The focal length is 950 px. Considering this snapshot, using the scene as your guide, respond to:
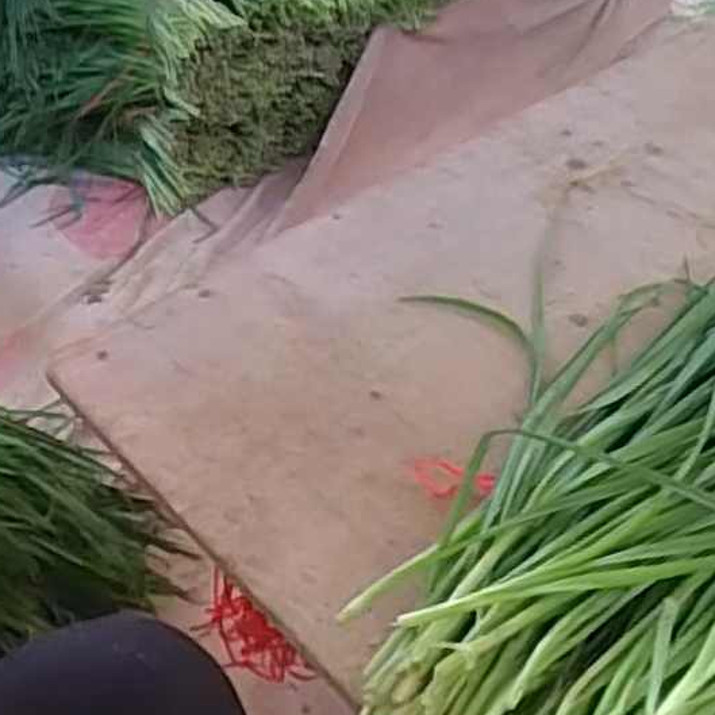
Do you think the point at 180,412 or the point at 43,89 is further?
the point at 43,89

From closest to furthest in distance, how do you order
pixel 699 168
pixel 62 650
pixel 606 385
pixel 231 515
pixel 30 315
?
pixel 62 650
pixel 231 515
pixel 606 385
pixel 699 168
pixel 30 315

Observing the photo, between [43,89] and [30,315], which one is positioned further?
[43,89]

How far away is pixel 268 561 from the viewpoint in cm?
45.8

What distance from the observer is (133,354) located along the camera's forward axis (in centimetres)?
55.6

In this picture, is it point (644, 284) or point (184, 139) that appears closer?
point (644, 284)

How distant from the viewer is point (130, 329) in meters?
0.570

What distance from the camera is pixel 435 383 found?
1.809 ft

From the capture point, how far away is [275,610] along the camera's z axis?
0.446 meters

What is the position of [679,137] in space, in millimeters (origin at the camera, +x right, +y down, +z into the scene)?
(248, -171, 737)

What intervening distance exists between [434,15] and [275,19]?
0.917ft

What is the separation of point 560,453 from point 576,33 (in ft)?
4.160

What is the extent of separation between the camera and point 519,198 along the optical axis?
67.8 centimetres

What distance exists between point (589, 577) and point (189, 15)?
965 millimetres

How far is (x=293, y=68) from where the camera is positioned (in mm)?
1260

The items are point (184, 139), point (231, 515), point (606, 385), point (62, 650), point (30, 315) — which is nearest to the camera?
point (62, 650)

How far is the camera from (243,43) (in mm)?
1192

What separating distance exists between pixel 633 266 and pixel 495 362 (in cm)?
13.5

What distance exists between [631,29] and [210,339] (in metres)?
1.321

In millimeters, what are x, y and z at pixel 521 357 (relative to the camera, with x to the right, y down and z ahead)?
(96, 0, 568)

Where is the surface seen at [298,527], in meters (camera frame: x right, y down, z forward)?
(-0.030, 0.084, 0.474)

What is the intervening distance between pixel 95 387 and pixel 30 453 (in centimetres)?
35.9

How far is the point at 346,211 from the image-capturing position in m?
0.648
